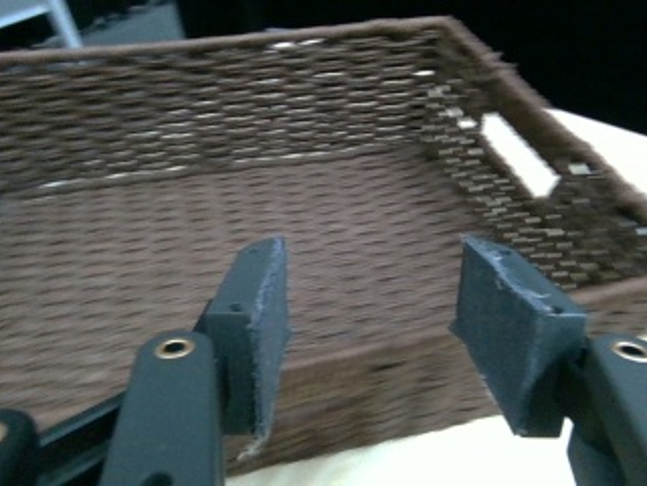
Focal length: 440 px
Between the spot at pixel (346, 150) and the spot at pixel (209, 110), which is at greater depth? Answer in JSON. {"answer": "spot at pixel (346, 150)"}
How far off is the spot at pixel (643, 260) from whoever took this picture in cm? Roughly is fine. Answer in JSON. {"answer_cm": 24}
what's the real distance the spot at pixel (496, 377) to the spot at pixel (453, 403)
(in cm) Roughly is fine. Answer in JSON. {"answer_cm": 15}
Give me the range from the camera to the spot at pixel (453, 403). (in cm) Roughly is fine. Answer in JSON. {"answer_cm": 22}
